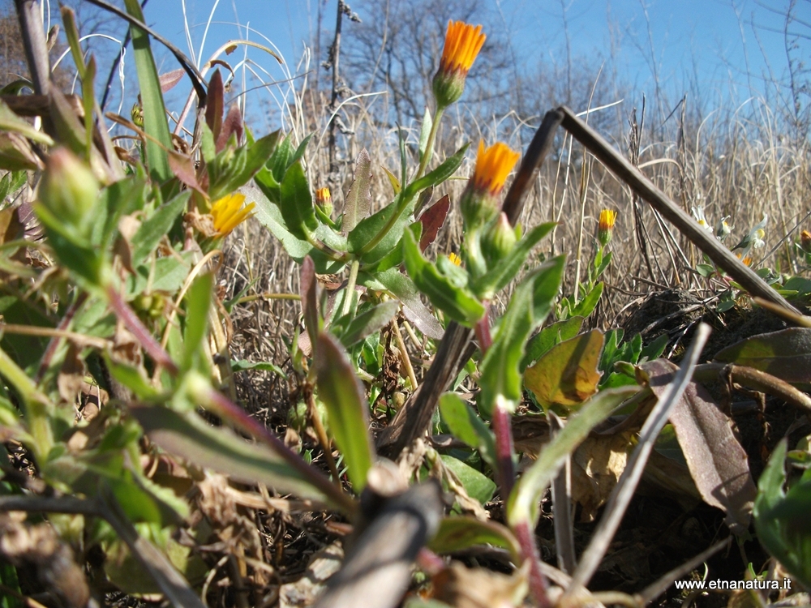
Which is the more distant of the brown dried leaf located at (708,447) and the plant stem located at (278,447)?
The brown dried leaf.
In three-dimensional space, how far apart are the green leaf located at (221,451) and the yellow flower located at (487,184), in cm?
About 9.2 centimetres.
Which has more distance from the camera: the green leaf located at (221,451) or the thin dry straw located at (637,464)?
The thin dry straw.
What's the distance to the green stem located at (402,193) from the camera position, in cm?
About 25.9 centimetres.
What's the as-the-crow-flies distance from the green stem located at (402,193) to the point at (531,440), in cm?
About 9.0 centimetres.
For the yellow flower located at (487,184) and the point at (219,451), which is farther from the camera?
The yellow flower located at (487,184).
Where along the depth axis is the point at (531,440), counting from the camera, in cm?
About 25.7 centimetres.
